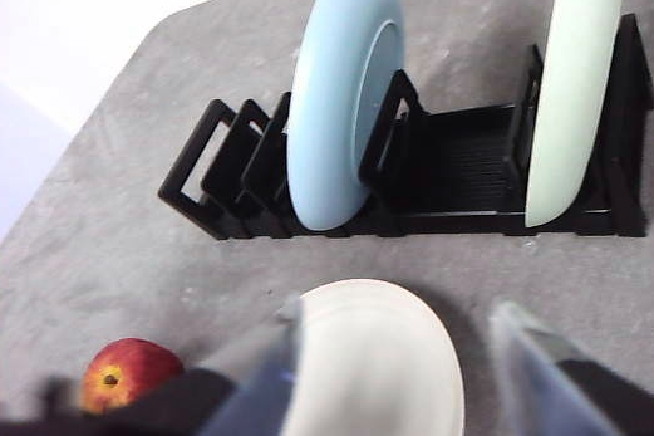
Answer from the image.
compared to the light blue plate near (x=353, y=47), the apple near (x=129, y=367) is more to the left in this shot.
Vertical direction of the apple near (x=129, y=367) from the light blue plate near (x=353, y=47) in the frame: down
